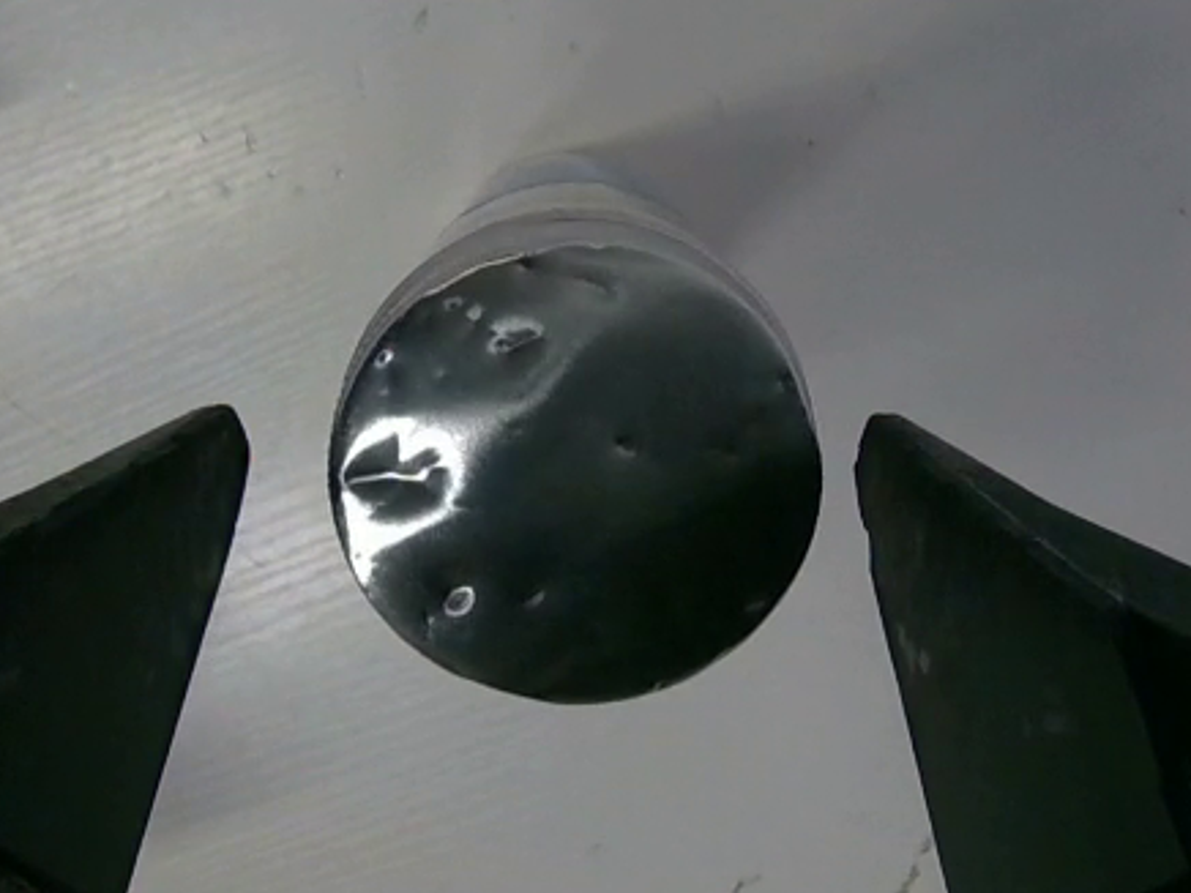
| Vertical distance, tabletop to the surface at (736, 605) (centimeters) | 15.3 |
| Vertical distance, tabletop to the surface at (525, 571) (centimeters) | 15.3 |
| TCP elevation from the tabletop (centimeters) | 12.2 |
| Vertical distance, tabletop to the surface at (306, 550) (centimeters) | 0.0 |
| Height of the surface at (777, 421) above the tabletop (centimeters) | 15.3 |
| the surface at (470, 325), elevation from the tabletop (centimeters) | 15.2 |
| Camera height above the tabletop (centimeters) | 26.5 |
